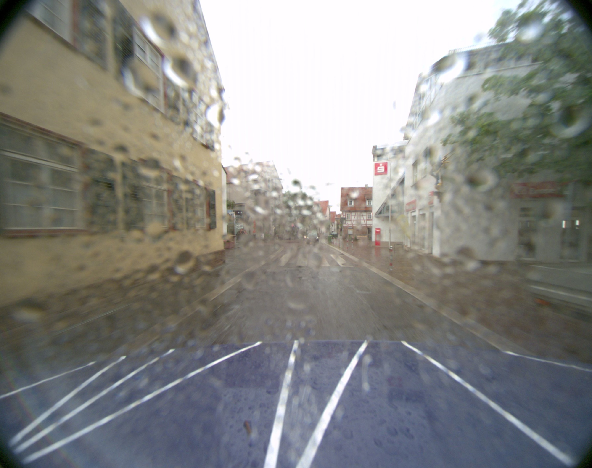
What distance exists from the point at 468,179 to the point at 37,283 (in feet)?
44.2

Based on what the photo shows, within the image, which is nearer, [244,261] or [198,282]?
[198,282]

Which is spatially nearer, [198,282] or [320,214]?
[198,282]

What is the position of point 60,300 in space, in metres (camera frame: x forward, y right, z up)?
(3.25, -3.70, -1.01)

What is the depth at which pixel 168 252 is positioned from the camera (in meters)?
5.70

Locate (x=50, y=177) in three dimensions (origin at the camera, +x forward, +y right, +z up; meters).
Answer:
(3.23, -3.83, 0.91)

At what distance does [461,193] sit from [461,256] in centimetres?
287

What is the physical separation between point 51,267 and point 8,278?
1.49ft

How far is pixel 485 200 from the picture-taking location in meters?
9.20

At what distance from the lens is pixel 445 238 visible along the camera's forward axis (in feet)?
32.0

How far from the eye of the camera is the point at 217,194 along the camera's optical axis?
8742 mm

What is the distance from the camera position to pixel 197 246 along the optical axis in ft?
23.5

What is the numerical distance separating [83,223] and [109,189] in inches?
31.4

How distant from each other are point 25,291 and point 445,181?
42.6 ft

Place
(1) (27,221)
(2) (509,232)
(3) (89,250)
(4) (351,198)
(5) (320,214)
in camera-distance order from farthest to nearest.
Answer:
(5) (320,214), (4) (351,198), (2) (509,232), (3) (89,250), (1) (27,221)

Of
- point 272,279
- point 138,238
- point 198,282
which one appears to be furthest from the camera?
point 272,279

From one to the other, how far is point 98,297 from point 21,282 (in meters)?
1.08

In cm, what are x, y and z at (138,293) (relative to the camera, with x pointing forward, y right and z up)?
(470, -358, -128)

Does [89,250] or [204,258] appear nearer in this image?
[89,250]

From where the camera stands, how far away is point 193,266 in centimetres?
673

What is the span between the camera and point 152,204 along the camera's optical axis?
17.5ft

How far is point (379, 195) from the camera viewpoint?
2120 centimetres

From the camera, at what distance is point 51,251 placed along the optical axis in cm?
315
